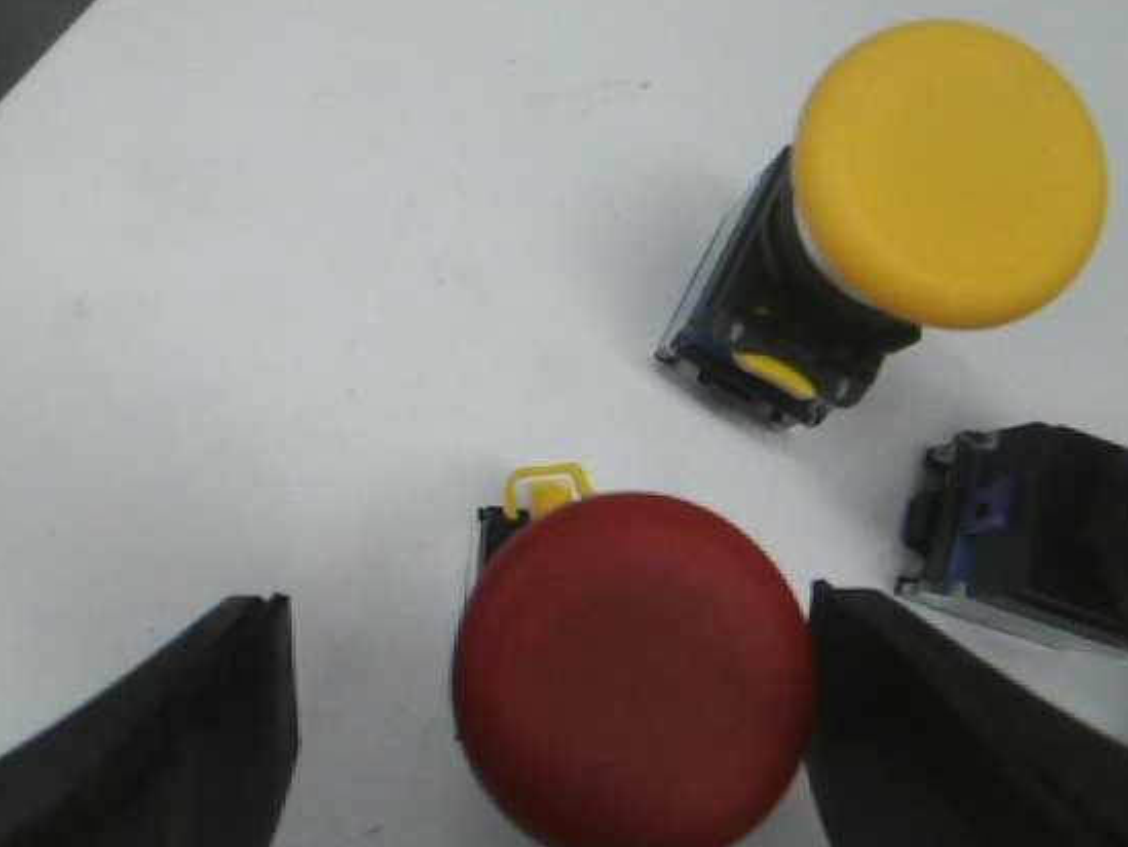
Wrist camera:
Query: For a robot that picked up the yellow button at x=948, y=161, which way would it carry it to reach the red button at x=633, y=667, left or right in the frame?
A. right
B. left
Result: B
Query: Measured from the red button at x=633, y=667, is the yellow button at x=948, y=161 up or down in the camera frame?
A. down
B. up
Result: B
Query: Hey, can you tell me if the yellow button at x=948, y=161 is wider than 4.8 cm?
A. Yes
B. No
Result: B
